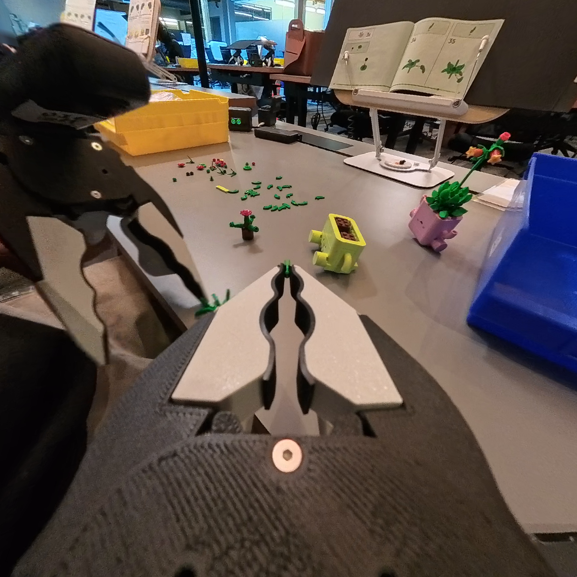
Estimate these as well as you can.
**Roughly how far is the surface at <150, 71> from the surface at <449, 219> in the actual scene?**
162.2 cm

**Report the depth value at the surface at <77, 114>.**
14.4 cm

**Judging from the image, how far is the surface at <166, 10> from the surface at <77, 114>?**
753.7 cm

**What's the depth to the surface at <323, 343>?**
8.2 cm

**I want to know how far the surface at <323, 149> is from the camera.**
70.3 cm

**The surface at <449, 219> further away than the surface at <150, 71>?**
no

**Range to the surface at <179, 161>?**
55.4 cm

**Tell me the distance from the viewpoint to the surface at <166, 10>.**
482.7 cm

